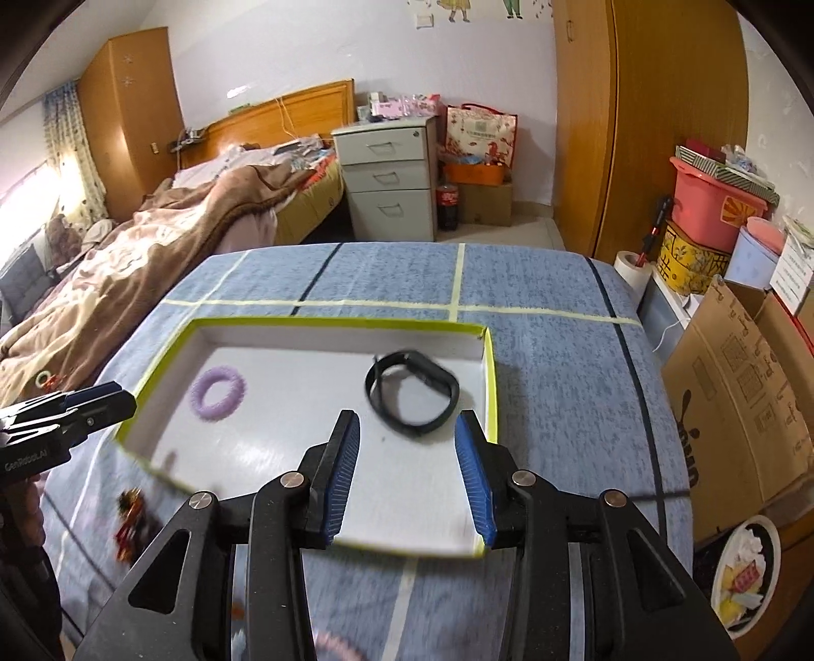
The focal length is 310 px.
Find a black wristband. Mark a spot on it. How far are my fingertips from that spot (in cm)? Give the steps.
Where the fingertips would meet: at (407, 427), depth ≈ 12.9 cm
Black wristband: at (431, 372), depth ≈ 20.8 cm
Ahead = object depth − fingertip depth = 20.8 − 12.9 = 7.9 cm
Right of the fingertips ≈ 1.6 cm
Down from the fingertips ≈ -1.6 cm
Total distance = √(ahead² + right² + down²) = √(7.9² + 1.6² + (-1.6)²) = 8.2 cm
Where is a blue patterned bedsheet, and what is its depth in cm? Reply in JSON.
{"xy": [583, 409], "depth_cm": 18.9}
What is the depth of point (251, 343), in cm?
26.3
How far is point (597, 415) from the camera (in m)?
0.183
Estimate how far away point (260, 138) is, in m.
1.455
